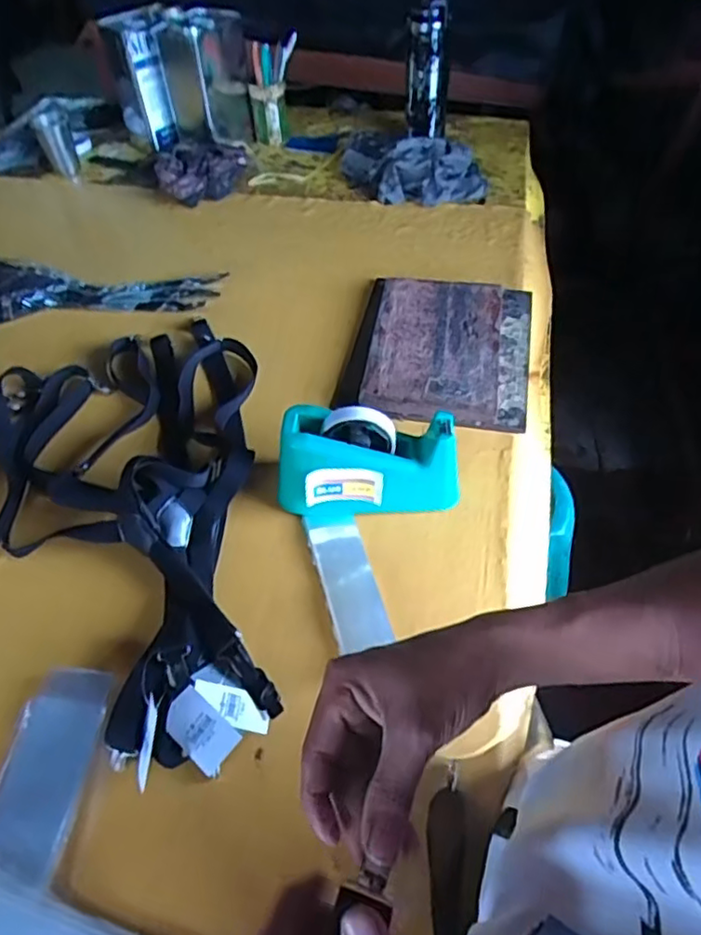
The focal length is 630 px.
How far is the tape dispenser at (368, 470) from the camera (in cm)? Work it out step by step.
Edges: (279, 461), (457, 461)
True size ≈ 20.1 cm
Size in pixels = 457 - 279 = 178 px
Distance from the camera = focal length * true size / size in pixels = 630 * 20.1 / 178 = 71.1 cm
